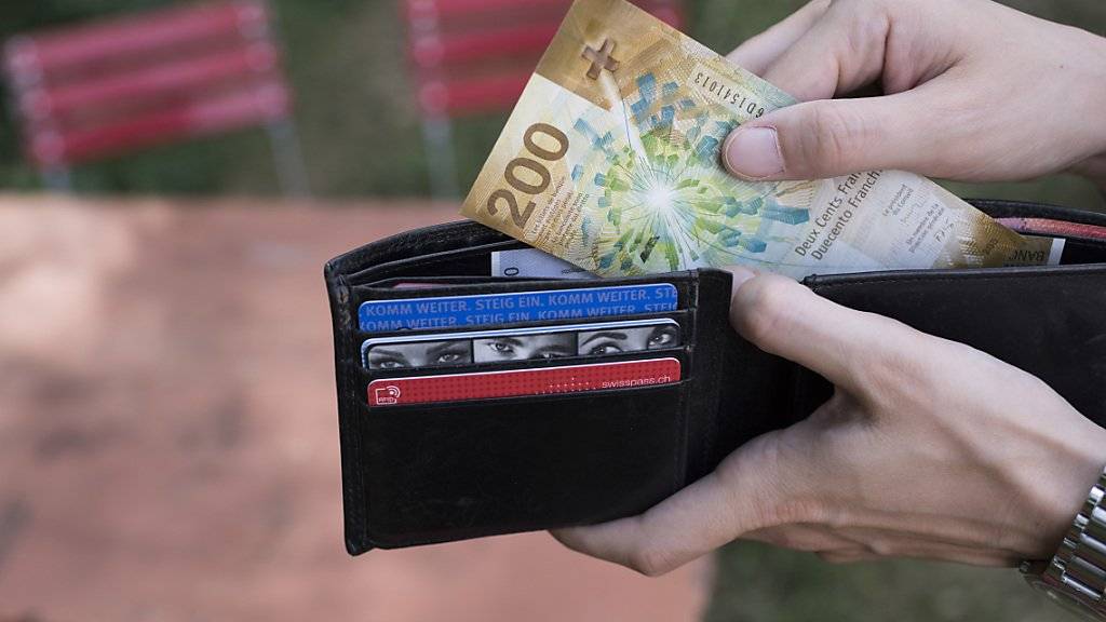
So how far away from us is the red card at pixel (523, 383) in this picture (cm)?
about 43.1 centimetres

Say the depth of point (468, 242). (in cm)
about 43.4 centimetres

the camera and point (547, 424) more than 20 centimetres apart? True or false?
true

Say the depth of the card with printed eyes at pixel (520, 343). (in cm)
about 42.4 centimetres

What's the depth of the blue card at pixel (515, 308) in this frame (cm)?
about 41.8 centimetres

